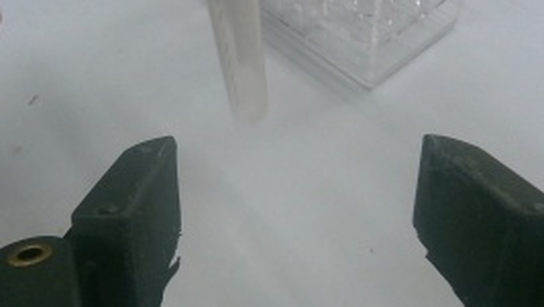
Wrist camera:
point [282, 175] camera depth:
23.8 cm.
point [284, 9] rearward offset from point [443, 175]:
21.1 cm.
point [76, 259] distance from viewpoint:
7.1 cm.
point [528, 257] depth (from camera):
7.5 cm.
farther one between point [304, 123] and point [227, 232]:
Point [304, 123].
